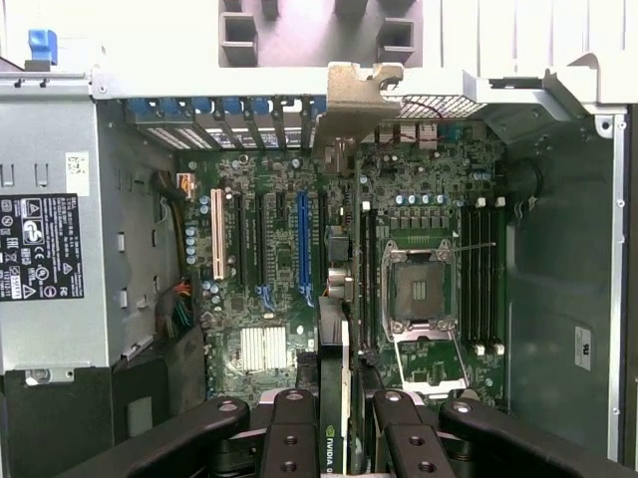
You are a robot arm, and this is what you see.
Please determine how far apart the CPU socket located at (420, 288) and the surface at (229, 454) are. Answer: 0.325 m
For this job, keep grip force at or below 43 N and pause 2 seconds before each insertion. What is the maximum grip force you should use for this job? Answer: 43 N
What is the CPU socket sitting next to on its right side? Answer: A row of black memory slots is next to it on the right.
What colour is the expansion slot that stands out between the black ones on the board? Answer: Blue
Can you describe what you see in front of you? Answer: I see an open desktop computer case from above, with a green motherboard inside and my black gripper holding an NVIDIA card over it.
